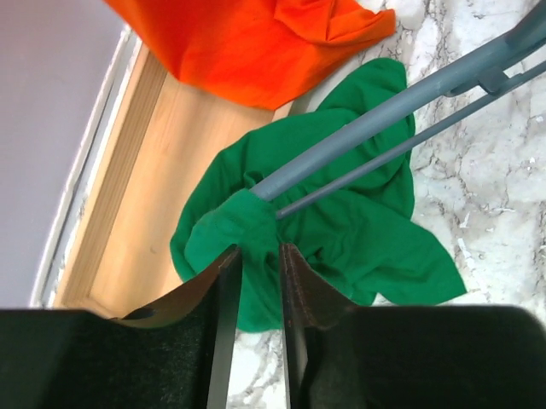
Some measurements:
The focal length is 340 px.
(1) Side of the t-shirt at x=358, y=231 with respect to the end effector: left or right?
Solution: Right!
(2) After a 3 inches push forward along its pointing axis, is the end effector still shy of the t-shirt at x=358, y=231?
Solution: yep
